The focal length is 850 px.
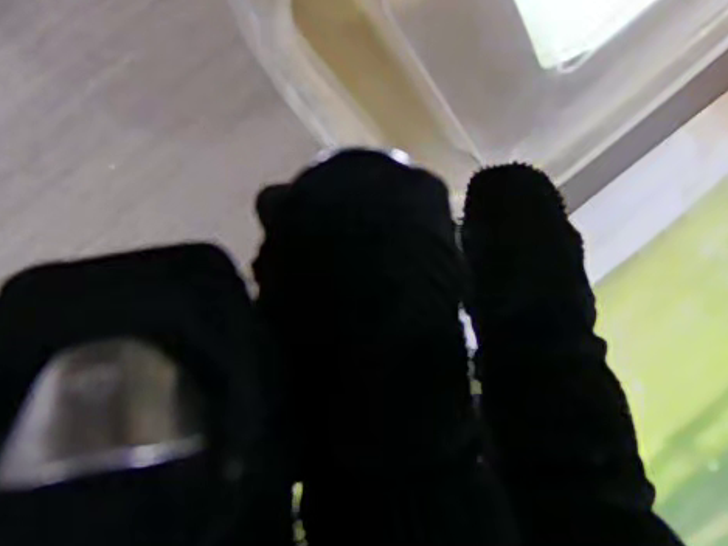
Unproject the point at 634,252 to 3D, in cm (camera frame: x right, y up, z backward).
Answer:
(12.4, 1.1, -39.2)

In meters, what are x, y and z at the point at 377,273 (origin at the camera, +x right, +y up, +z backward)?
(0.002, 0.000, -0.096)

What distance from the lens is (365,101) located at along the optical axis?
12.7cm

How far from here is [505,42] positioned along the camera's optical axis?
14.1 cm

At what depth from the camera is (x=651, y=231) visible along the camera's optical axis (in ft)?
1.29

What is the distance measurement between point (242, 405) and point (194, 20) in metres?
0.12

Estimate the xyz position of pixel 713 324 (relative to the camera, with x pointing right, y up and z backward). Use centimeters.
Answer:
(14.9, -2.1, -36.7)

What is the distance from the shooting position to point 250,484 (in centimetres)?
8.0

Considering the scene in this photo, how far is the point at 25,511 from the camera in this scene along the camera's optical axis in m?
0.07

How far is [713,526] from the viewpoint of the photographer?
34.5 centimetres

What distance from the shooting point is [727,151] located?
15.53 inches

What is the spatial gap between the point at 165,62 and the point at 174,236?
0.219 ft

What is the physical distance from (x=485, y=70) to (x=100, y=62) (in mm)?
80

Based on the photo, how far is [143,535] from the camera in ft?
0.25

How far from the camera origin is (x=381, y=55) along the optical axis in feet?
0.40

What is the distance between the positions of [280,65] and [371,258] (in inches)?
1.32
